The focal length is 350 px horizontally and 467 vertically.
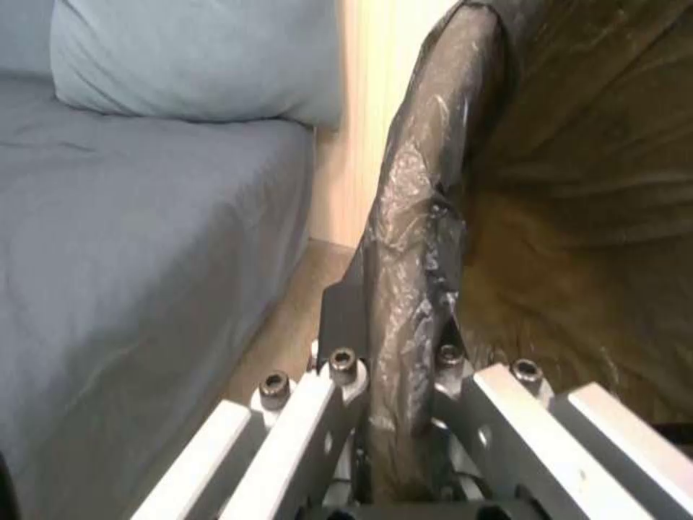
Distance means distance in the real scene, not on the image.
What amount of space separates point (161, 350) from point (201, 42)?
459 mm

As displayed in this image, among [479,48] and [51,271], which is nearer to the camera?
[479,48]

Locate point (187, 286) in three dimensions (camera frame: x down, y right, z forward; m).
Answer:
(0.020, -0.199, 0.451)

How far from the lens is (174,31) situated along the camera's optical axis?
66.3 cm

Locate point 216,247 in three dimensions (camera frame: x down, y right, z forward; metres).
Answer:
(-0.019, -0.180, 0.501)

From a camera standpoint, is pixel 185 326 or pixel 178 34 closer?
pixel 185 326

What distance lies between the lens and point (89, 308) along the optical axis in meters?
0.358

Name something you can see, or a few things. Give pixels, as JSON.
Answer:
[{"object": "dark liner bag", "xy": [411, 237]}]

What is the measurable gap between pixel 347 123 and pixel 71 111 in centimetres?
58.8

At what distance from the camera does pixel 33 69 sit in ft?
2.878

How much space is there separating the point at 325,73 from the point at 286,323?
40.6cm

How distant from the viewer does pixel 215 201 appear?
1.702ft

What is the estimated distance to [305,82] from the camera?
2.314 ft

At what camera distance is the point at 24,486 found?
28.8cm

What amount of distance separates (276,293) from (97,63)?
0.504 meters

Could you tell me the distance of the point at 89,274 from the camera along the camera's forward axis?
389mm

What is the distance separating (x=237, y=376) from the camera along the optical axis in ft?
2.273

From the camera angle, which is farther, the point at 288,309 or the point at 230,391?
the point at 288,309
